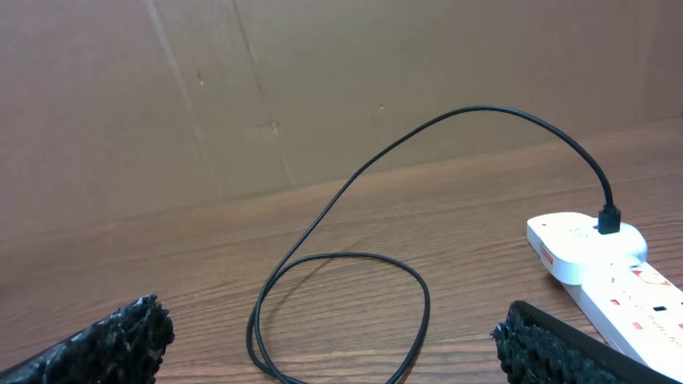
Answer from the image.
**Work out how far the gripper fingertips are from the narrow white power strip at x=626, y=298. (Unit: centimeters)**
27.5 centimeters.

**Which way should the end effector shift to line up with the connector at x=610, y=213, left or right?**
Right.

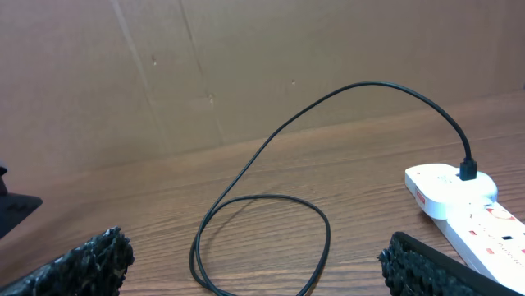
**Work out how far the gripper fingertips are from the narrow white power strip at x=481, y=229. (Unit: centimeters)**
27.6 centimeters.

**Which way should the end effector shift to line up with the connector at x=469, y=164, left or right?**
Right.

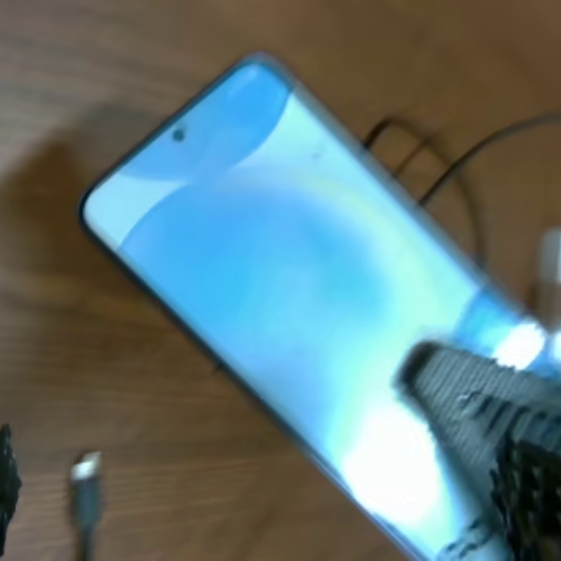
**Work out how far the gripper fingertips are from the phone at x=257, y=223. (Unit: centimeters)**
7.0 centimeters.

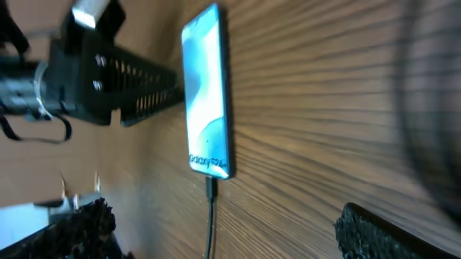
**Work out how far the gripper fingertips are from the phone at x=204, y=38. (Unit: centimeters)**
17.5 centimeters.

